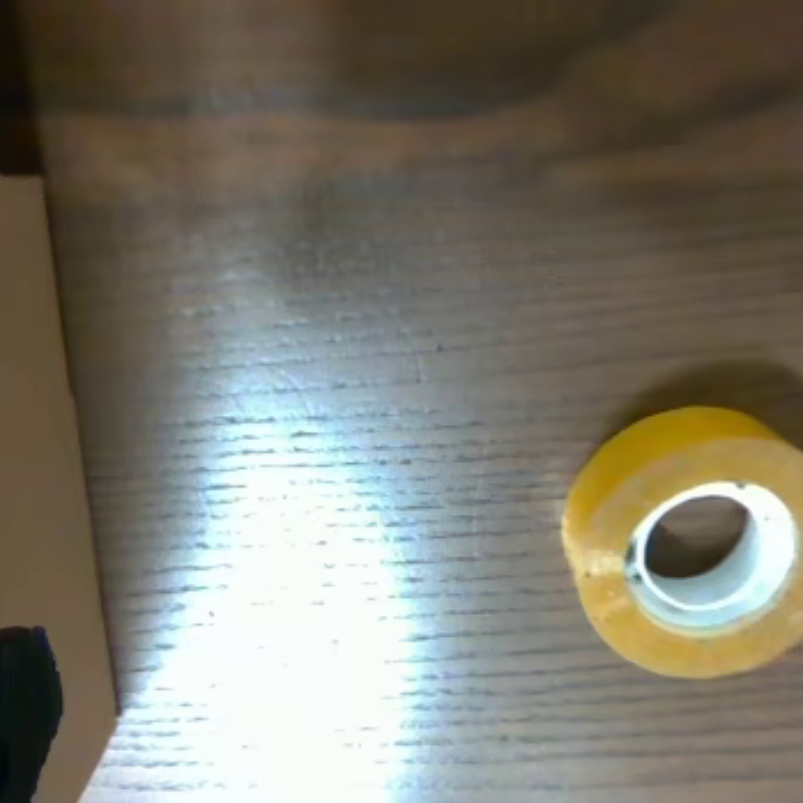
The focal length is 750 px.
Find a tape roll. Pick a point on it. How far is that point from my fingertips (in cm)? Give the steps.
Where the fingertips would meet: pixel (408, 683), depth ≈ 9.5 cm
Tape roll: pixel (705, 626), depth ≈ 15.9 cm
Forward = object depth - fingertip depth = 15.9 - 9.5 = 6.4 cm
Right of the fingertips ≈ 6.4 cm
Down from the fingertips ≈ 1.2 cm
Distance = sqrt(forward^2 + right^2 + down^2) = sqrt(6.4^2 + 6.4^2 + 1.2^2) = 9.1 cm
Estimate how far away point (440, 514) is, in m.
0.170
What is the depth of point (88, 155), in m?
0.147
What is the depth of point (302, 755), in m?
0.191
